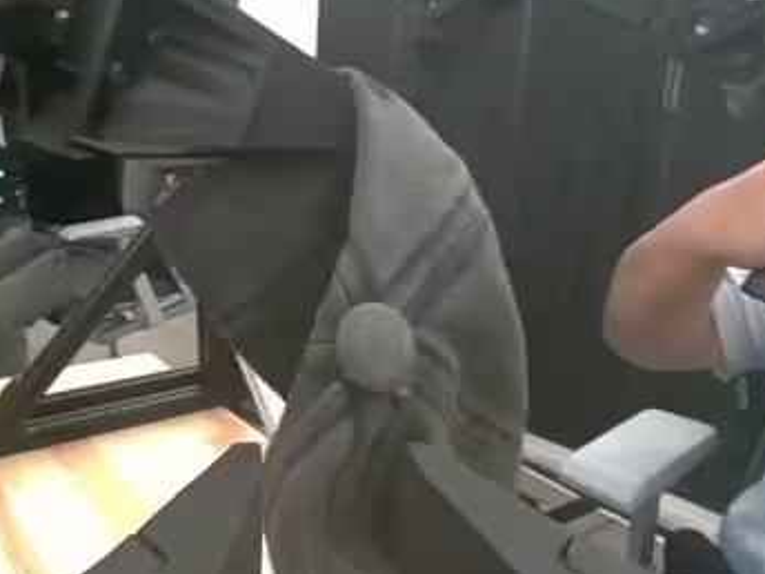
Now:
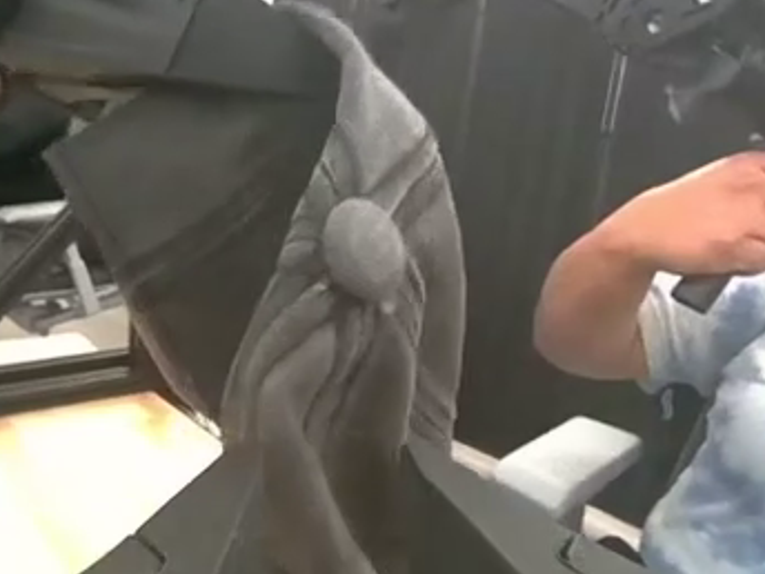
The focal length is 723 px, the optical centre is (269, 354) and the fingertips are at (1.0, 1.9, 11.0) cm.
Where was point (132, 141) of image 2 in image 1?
[218, 205]
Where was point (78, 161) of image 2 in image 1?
[172, 225]
